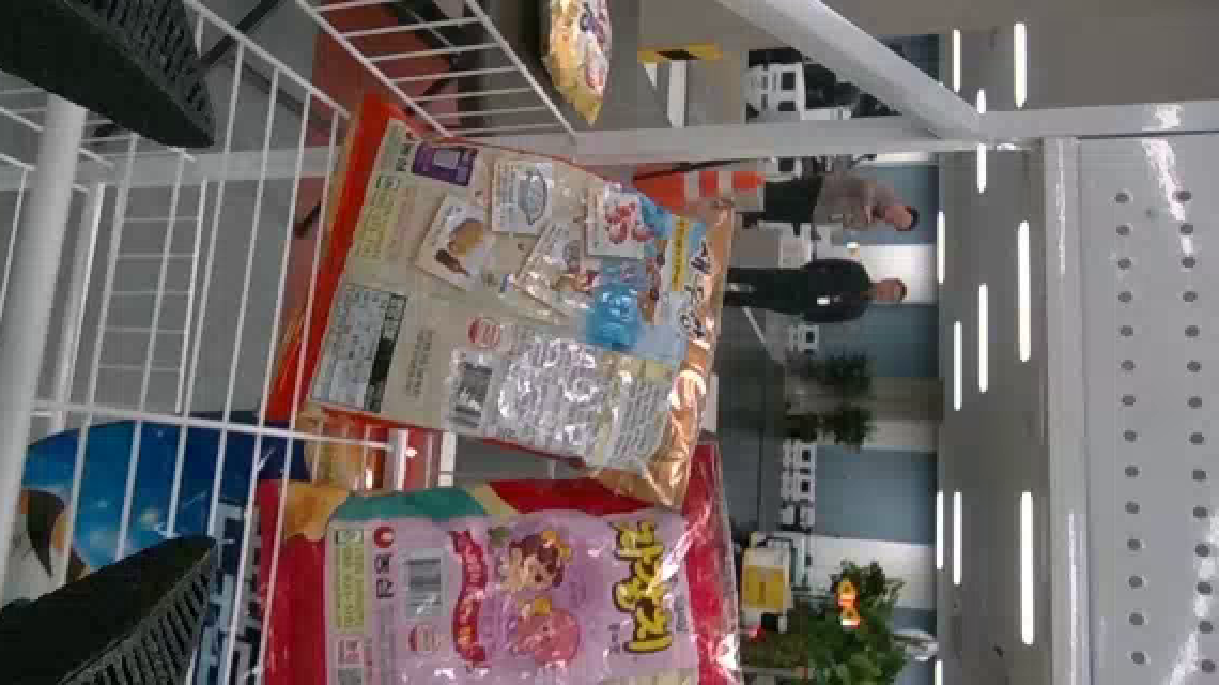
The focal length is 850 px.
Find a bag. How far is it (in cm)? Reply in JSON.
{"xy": [495, 651], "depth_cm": 38.2}
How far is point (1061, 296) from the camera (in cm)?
39.5
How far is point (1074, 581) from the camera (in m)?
0.373
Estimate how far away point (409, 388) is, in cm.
40.5
